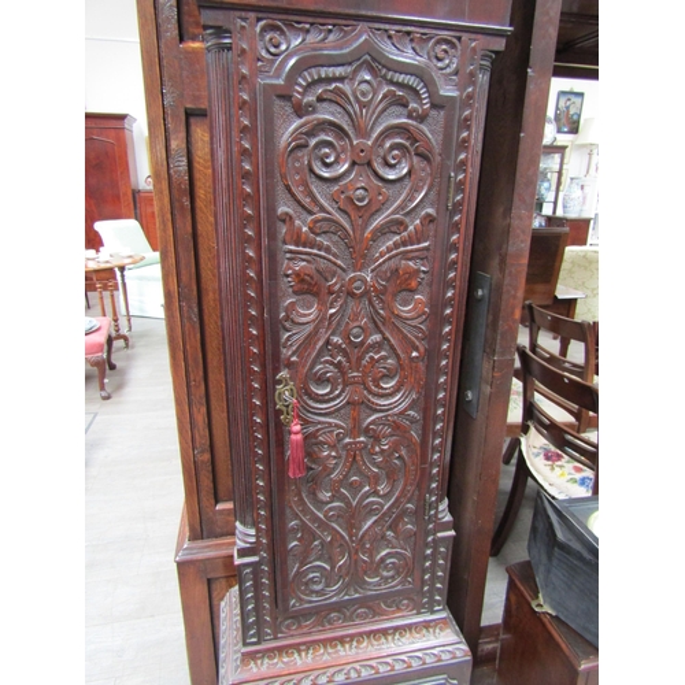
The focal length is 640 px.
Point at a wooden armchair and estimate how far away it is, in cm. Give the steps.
Location: (551, 441)
Edges: (496, 554), (562, 373)
Apparent span = √((562 − 496)² + (554 − 373)²) = 193 px
True span ≈ 60.8 cm
Depth = focal length × true span ÷ apparent span = 640 × 60.8 ÷ 193 = 201.6 cm
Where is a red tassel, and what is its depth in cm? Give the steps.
Location: (296, 447)
Edges: (295, 400), (296, 477)
Apparent span = √((296 − 295)² + (477 − 400)²) = 77 px
True span ≈ 14.3 cm
Depth = focal length × true span ÷ apparent span = 640 × 14.3 ÷ 77 = 118.9 cm
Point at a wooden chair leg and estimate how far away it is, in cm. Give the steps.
Location: (511, 504)
Edges: (496, 555), (518, 440)
Apparent span = √((518 − 496)² + (555 − 440)²) = 117 px
True span ≈ 40.3 cm
Depth = focal length × true span ÷ apparent span = 640 × 40.3 ÷ 117 = 220.4 cm
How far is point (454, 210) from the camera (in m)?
1.167
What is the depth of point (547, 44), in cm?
121.2
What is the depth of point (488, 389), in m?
1.396
